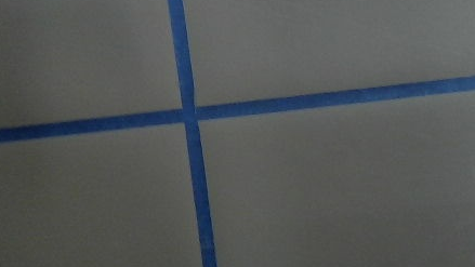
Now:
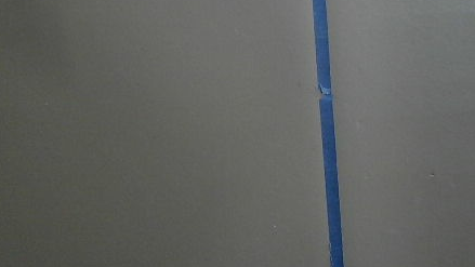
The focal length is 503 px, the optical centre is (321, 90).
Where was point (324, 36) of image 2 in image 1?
[210, 245]
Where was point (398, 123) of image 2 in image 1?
out of view
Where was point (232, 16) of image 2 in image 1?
[111, 229]
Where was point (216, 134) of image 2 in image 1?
out of view
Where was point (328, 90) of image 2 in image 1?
out of view
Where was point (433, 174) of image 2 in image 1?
out of view
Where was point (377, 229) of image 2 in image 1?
out of view
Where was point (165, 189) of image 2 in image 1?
out of view
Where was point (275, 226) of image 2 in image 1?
out of view
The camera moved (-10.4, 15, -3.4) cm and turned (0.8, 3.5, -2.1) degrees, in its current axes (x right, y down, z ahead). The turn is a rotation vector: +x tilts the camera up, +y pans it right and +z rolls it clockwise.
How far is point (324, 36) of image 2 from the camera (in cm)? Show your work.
Same point in image 1: (210, 245)
Lens distortion: small
Corrected for the turn = (210, 245) rotated by (-0.8, -3.5, 2.1) degrees = (171, 250)
Parallax in y = 250 - 36 = 214 px
Pixels from centre = 250 - 90 = 160 px
Depth = (focal length * move down - pixels from centre * move ahead) / parallax = (503 * 15 - 160 * (-3.4)) / 214 = (7545 - (-544)) / 214 = 8089 / 214 = 37.8 cm
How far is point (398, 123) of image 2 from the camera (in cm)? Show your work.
Same point in image 1: out of view, so can't triangulate
Depth ≈ 38.5 cm
